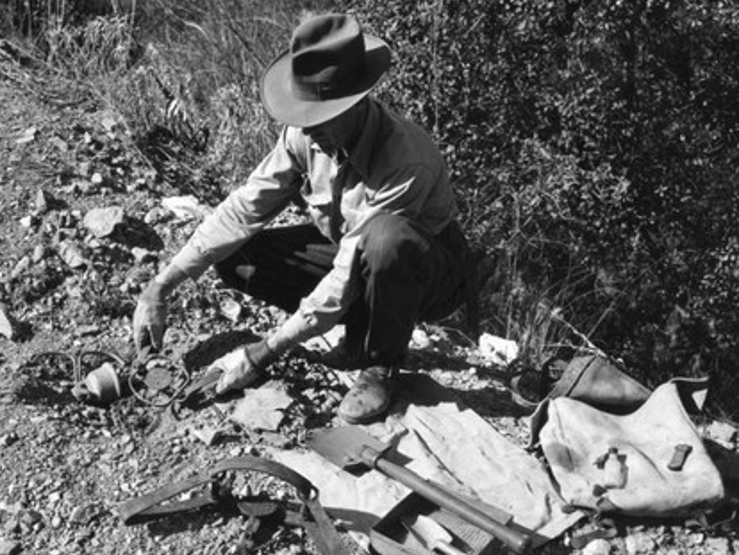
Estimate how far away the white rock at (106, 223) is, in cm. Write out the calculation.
Edges: (82, 221), (123, 221)
Real size ≈ 17.2 cm
Size in pixels = 123 − 82 = 41 px
Focal length ≈ 990 px
Depth = focal length × real size ÷ size in pixels = 990 × 17.2 ÷ 41 = 415.3 cm
